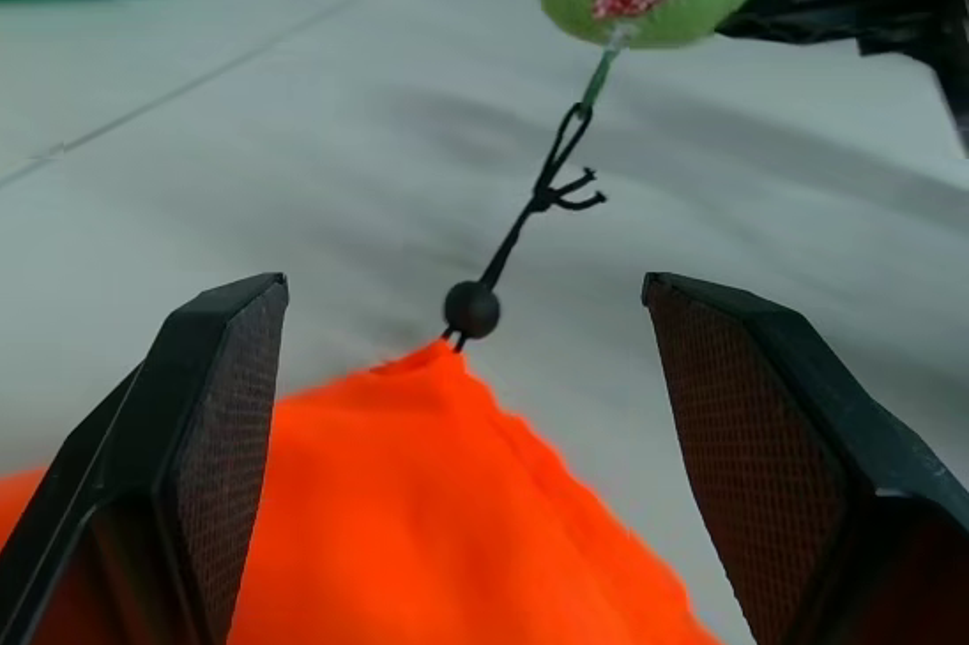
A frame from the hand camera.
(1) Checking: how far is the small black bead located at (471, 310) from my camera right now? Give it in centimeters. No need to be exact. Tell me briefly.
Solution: The distance from the camera to the small black bead located at (471, 310) is 19 centimeters.
